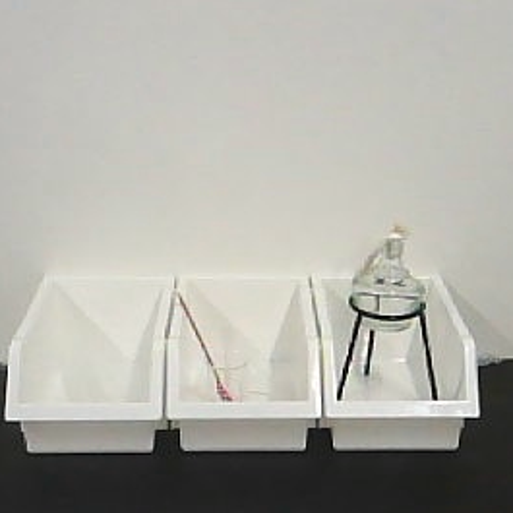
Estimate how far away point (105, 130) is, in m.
1.047
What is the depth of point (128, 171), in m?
1.071
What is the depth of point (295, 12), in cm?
100.4
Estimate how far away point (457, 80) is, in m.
1.038
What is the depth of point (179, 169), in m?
1.074
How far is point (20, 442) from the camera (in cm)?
98.5
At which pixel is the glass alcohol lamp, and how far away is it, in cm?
(382, 293), 102.7 cm
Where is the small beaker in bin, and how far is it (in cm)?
(221, 378), 107.1 cm
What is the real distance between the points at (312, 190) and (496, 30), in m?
0.260
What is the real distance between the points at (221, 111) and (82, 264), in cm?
24.2
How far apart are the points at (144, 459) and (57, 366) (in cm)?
22.7
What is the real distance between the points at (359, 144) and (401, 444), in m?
0.340
